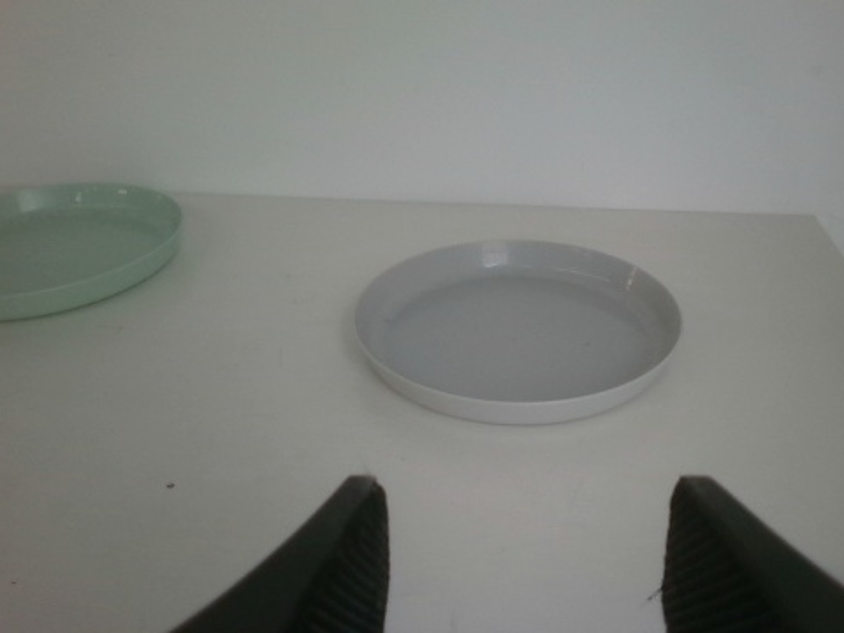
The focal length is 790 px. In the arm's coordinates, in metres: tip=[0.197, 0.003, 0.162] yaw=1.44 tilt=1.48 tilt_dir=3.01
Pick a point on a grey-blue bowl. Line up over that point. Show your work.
Grey-blue bowl: pixel (519, 329)
Going straight down, the gripper lands: below the picture
Offset right in the picture ~ 0.007 m
Offset up in the picture ~ 0.329 m
Picture right, in the arm's axes = (cos(yaw), sin(yaw)) = (cos(1.44), sin(1.44)) = (0.130, 0.991)
Picture up, in the arm's axes = (-sin(yaw), cos(yaw)) = (-0.991, 0.130)
Move = offset right * picture right + offset up * picture up = 0.007 * (0.130, 0.991) + 0.329 * (-0.991, 0.130) = (-0.325, 0.050) m
Target = tip + move = (0.197, 0.003) + (-0.325, 0.050) = (-0.128, 0.053) m
Length of the move = sqrt((-0.325)**2 + 0.050**2) = 0.329 m
Lined up already (within 0.02 m)? 0.329 >= 0.02, so no
